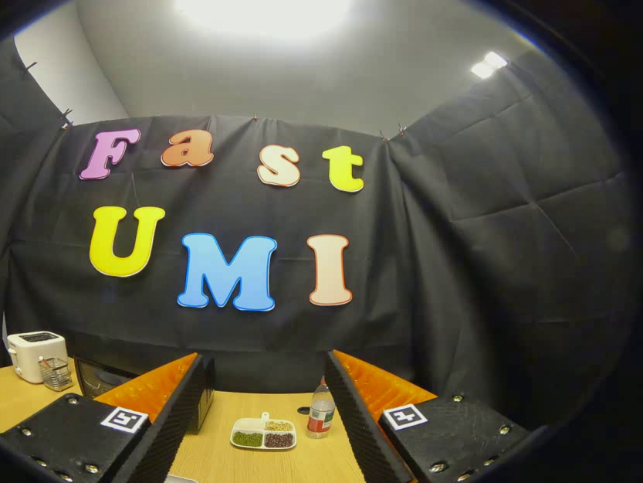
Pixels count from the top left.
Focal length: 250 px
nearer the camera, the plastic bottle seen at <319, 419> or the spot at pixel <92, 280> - the plastic bottle seen at <319, 419>
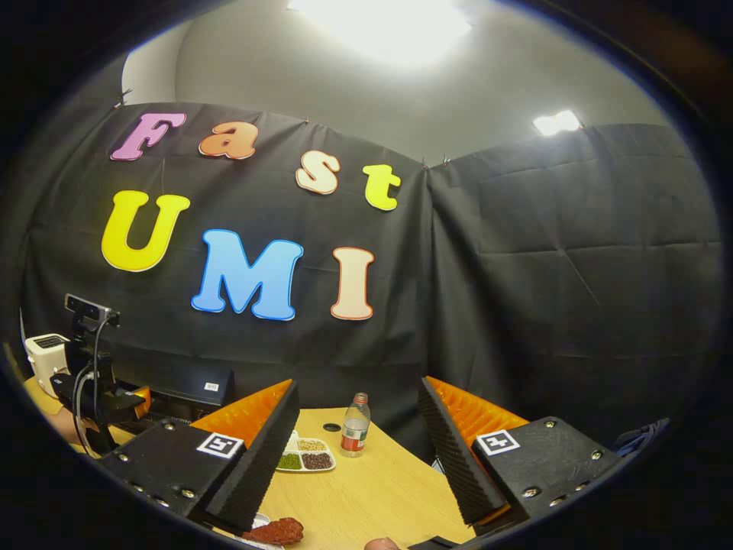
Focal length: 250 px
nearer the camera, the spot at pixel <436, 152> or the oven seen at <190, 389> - the oven seen at <190, 389>
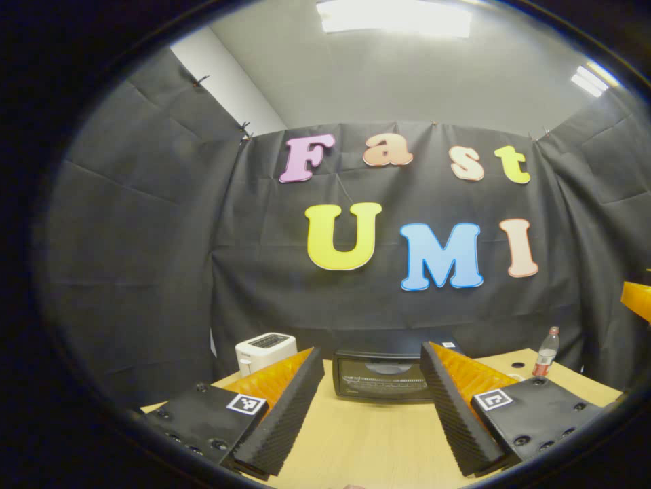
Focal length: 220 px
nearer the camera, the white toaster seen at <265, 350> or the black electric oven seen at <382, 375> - the black electric oven
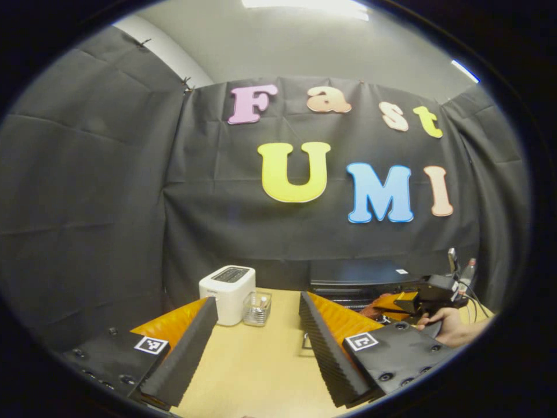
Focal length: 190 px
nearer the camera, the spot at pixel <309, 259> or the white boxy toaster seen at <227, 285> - the white boxy toaster seen at <227, 285>
